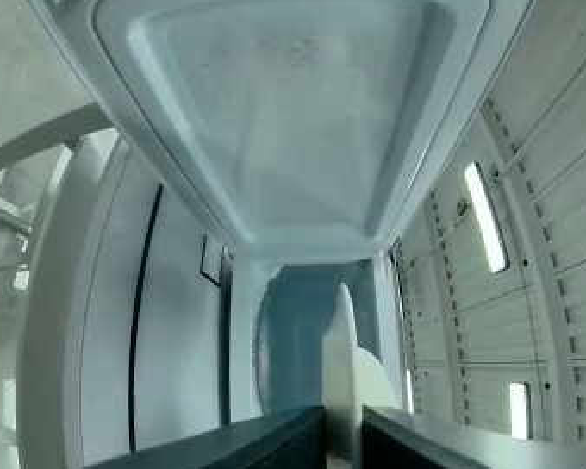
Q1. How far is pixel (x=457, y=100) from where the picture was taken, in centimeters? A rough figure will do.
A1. 14

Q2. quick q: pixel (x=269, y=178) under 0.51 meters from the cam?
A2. Yes

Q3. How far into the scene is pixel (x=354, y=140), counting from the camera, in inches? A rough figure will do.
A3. 7

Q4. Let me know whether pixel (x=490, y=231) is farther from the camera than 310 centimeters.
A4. No

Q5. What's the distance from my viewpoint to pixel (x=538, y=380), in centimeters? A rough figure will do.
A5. 132

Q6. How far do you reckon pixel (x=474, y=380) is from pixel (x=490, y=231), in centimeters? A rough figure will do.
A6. 176

